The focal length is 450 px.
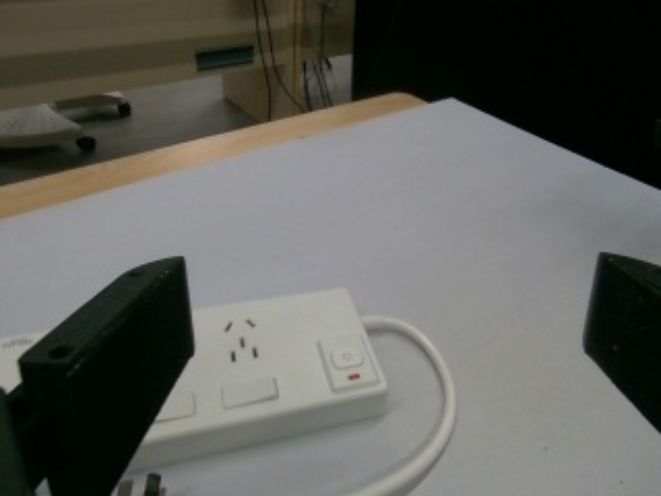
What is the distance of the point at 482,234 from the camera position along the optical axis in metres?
0.414

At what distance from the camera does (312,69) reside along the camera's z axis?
168.4 centimetres

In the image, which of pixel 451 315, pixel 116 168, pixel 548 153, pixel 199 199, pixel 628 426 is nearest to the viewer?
pixel 628 426

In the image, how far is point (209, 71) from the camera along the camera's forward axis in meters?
1.463

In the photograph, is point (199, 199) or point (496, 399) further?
point (199, 199)

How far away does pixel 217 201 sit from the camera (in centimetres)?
42.6

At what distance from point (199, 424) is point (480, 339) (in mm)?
195

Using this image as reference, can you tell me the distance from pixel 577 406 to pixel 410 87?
131.1cm

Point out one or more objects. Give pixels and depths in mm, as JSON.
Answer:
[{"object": "strip", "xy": [257, 375], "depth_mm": 254}]

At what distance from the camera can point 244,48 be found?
1488 mm

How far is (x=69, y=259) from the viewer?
1.157 feet

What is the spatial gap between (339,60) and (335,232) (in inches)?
68.04

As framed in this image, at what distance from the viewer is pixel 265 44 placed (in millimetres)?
1519

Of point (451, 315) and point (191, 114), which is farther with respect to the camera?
point (191, 114)

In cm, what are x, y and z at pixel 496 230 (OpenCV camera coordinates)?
(15.8, -1.7, 42.1)

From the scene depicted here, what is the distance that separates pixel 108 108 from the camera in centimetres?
185.1

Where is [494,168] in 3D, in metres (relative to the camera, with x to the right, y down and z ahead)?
(0.192, -0.093, 0.519)

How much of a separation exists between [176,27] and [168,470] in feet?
4.562
